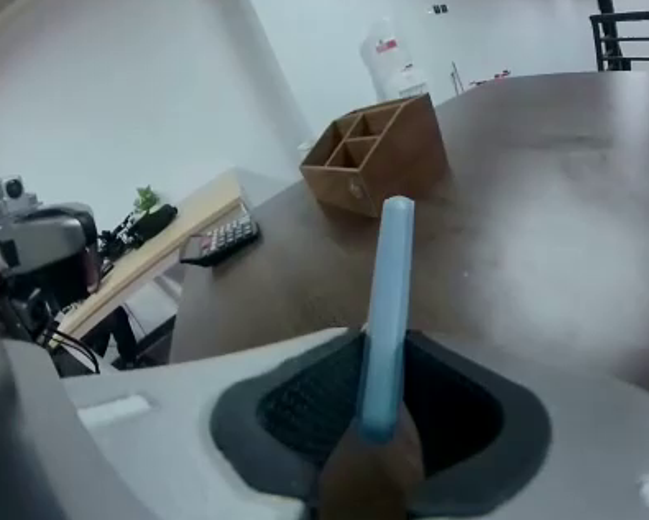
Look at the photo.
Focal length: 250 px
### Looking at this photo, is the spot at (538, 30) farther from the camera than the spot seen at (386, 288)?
yes

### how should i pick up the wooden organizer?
grip it firmly by its outer sides and keep it upright so anything inside doesn't fall out.

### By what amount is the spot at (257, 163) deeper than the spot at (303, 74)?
0.39 metres

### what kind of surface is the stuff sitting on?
it's sitting on a brownish-grey tabletop with a bit of shine to it.

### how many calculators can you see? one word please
one

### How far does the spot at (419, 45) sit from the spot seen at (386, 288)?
2.63 metres

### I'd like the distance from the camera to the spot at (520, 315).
0.13 metres

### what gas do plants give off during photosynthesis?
oxygen

